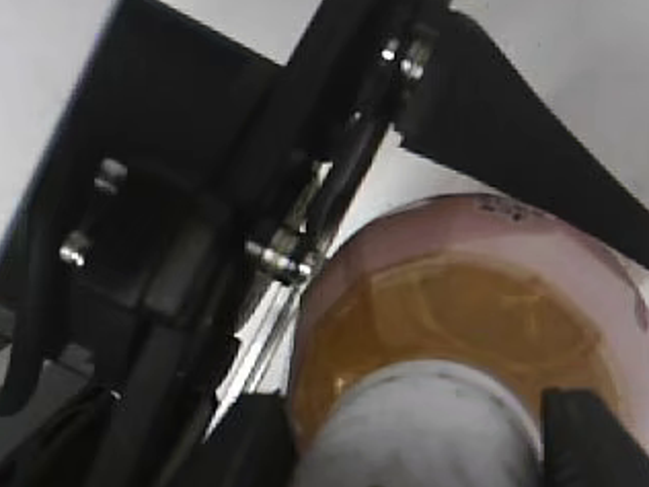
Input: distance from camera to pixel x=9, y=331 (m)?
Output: 0.188
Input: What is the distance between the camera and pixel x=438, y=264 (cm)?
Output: 15.6
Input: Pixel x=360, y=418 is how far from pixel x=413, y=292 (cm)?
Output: 4.2
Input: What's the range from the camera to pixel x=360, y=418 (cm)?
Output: 11.4
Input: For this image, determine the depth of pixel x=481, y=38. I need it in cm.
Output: 16.8
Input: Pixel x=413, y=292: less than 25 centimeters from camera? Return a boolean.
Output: true
